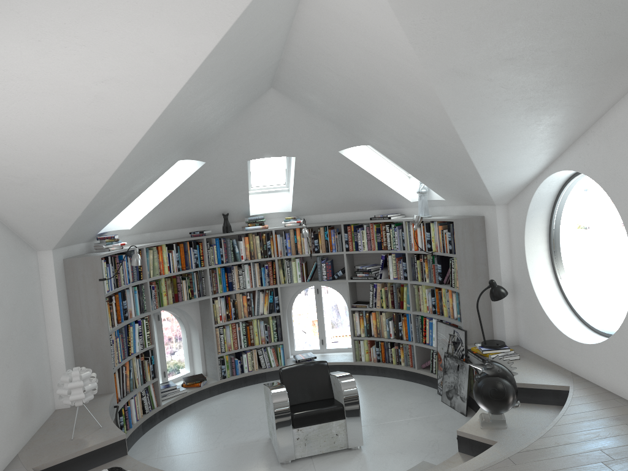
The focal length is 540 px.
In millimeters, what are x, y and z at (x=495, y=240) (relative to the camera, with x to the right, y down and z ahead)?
(1894, 218, 5681)

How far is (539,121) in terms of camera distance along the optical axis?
157 inches

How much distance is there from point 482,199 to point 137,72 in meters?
3.88

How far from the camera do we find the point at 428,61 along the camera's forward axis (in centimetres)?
311

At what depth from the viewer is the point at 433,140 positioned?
4.47 meters

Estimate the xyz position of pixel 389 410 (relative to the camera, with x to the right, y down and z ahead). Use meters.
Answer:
(0.83, 2.12, 6.01)

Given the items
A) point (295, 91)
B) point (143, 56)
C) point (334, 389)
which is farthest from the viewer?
point (334, 389)

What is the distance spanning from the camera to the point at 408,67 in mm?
3256

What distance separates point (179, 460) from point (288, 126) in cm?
358

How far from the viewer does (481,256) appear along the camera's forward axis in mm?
5874

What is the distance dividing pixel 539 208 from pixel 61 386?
14.9 feet

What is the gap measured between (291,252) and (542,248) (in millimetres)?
3251

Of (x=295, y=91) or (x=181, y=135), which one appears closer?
(x=181, y=135)

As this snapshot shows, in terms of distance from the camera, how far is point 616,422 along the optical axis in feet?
12.3

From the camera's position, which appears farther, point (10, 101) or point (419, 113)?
point (419, 113)

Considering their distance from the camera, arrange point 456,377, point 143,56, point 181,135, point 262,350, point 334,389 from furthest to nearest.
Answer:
1. point 262,350
2. point 456,377
3. point 334,389
4. point 181,135
5. point 143,56

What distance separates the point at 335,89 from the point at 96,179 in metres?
1.97

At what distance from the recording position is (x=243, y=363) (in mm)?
7250

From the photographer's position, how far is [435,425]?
552cm

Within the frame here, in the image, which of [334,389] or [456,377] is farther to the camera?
[456,377]

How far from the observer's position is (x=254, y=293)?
7388 mm

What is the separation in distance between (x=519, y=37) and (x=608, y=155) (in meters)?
1.55

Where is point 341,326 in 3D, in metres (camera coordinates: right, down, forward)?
(1.65, 6.37, 32.24)
